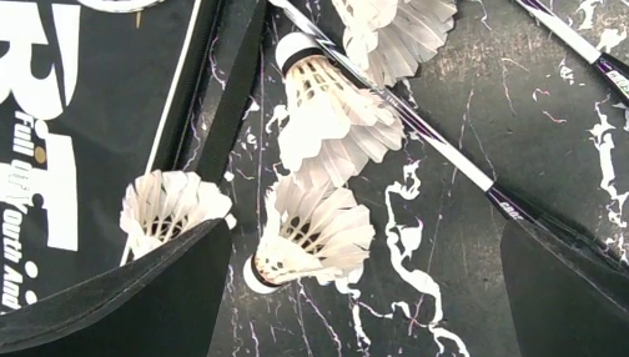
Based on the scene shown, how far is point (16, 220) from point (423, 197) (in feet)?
0.987

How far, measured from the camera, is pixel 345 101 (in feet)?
0.891

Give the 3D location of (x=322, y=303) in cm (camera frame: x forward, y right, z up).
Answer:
(34.5, 0.6, -7.9)

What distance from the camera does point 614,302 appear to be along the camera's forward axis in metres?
0.083

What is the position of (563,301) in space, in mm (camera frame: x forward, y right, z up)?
(100, 48, -24)

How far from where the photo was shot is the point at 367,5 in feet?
0.829

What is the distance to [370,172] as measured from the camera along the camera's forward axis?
0.319 m

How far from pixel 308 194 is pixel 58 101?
198 mm

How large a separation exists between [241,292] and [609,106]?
25.2cm

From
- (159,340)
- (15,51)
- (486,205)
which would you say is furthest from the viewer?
(15,51)

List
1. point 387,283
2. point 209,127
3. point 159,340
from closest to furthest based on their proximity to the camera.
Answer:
point 159,340
point 387,283
point 209,127

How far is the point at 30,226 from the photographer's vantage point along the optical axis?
1.360ft

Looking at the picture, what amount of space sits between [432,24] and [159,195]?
0.635ft

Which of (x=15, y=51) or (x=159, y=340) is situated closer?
(x=159, y=340)

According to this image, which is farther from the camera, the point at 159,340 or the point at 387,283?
the point at 387,283

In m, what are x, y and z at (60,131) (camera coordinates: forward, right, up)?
(0.391, -0.174, 0.033)

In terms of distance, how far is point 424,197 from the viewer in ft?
1.010

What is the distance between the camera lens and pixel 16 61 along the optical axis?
0.398m

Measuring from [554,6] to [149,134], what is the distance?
25.9 centimetres

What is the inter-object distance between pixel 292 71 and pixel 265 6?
55 mm

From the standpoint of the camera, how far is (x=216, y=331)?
0.380 metres

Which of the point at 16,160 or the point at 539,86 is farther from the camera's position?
the point at 16,160

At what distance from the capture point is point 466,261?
0.304 m
